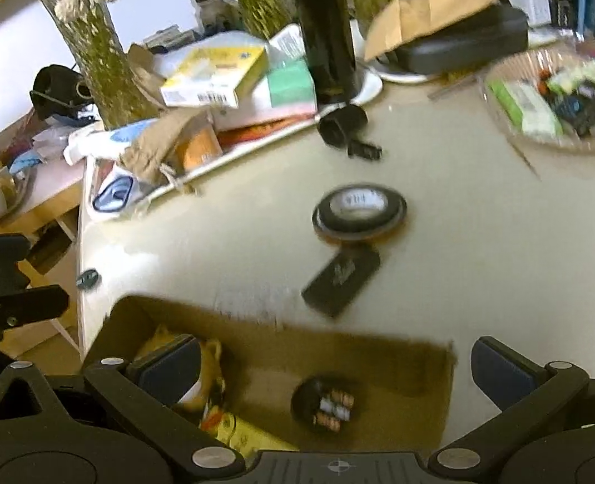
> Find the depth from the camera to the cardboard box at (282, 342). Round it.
27 cm.
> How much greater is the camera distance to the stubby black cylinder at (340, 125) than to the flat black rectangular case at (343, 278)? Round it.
12 cm.
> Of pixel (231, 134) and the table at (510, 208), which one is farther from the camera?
Pixel (231, 134).
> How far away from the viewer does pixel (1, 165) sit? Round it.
87 cm.
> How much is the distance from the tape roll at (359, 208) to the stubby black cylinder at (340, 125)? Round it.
13 cm.
